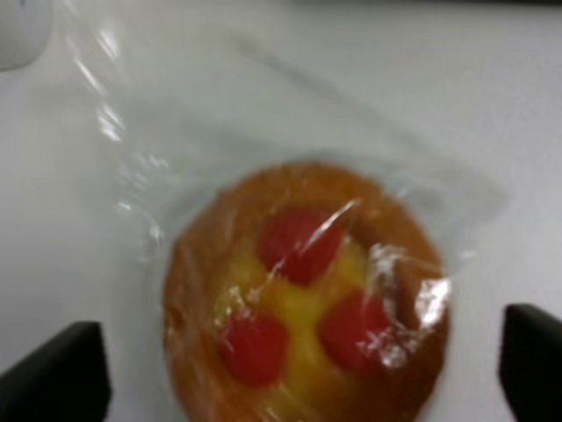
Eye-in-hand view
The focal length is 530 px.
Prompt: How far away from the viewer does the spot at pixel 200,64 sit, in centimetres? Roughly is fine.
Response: Roughly 16 centimetres.

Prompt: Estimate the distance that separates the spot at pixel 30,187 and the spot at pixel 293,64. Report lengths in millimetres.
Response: They're about 82 millimetres apart.

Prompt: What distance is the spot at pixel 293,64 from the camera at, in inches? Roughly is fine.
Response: It's roughly 6 inches from the lens.

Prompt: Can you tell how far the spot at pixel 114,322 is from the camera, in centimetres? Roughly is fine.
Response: Close to 14 centimetres.

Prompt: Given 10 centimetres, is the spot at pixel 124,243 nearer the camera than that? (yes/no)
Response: no

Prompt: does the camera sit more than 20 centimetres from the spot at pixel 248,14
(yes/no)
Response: no

